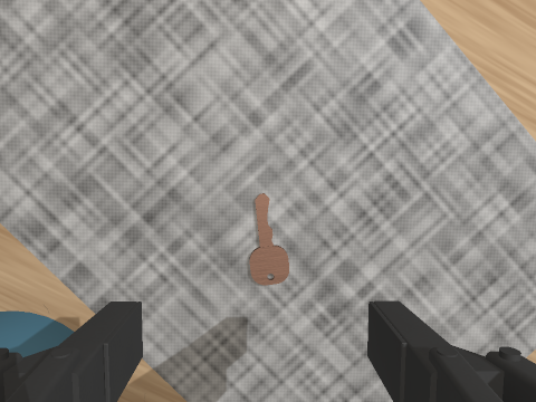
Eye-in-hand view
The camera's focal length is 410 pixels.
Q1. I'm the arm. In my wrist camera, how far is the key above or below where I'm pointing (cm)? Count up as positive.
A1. 0.7

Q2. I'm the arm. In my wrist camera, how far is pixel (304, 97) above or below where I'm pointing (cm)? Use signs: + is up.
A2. 9.2

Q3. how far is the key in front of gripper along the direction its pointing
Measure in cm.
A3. 8.8

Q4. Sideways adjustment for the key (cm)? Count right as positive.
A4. 0.7

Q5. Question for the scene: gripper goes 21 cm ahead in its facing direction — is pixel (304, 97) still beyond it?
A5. Nope

